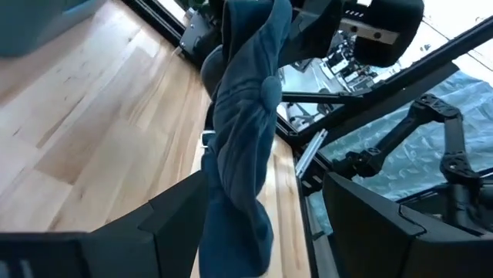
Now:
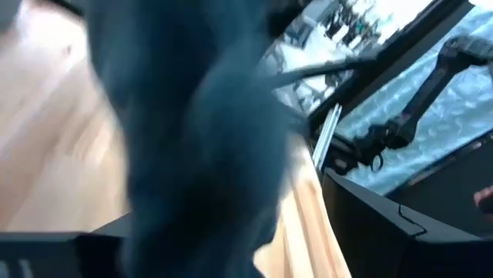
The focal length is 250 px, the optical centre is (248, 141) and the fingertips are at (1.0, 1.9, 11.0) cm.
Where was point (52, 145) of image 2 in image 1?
[117, 110]
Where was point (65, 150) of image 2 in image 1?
[124, 116]
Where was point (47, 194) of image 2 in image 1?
[109, 147]
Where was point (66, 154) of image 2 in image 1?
[125, 119]
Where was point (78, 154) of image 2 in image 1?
[132, 120]
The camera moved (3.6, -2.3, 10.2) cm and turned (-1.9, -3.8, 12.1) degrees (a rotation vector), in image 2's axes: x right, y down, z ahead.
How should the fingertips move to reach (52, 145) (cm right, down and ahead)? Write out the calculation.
In image 1: (117, 110)
Lens distortion: small
Without the rotation = (117, 110) rotated by (1.9, 3.8, -12.1) degrees = (133, 128)
Parallax in x = 133 − 52 = 81 px
Pixels from centre = 133 − 248 = -115 px
Depth = (focal length × move right − pixels from centre × move ahead) ÷ parallax = (250 × 3.6 − (-115) × 10.2) ÷ 81 = (900 − (-1173)) ÷ 81 = 2073 ÷ 81 = 25.6 cm
Right of the camera ≈ -20.3 cm
Down from the camera ≈ 0.5 cm
Offset = (right, down, depth) − fingertips = (-20.3, 0.5, 25.6) − (1.0, 1.9, 11.0) = (-21.3, -1.4, 14.6) cm
Would closing now pinch that exact spot? no
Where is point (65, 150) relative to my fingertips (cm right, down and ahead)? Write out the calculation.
In image 1: (124, 116)
Lens distortion: small
Without the rotation = (124, 116) rotated by (1.9, 3.8, -12.1) degrees = (140, 133)
Parallax in x = 140 − 65 = 75 px
Pixels from centre = 140 − 248 = -108 px
Depth = (focal length × move right − pixels from centre × move ahead) ÷ parallax = (250 × 3.6 − (-108) × 10.2) ÷ 75 = (900 − (-1101.6)) ÷ 75 = 2001.6 ÷ 75 = 26.7 cm
Right of the camera ≈ -19.8 cm
Down from the camera ≈ 1.1 cm
Offset = (right, down, depth) − fingertips = (-19.8, 1.1, 26.7) − (1.0, 1.9, 11.0) = (-20.8, -0.8, 15.7) cm
Would closing now pinch that exact spot? no
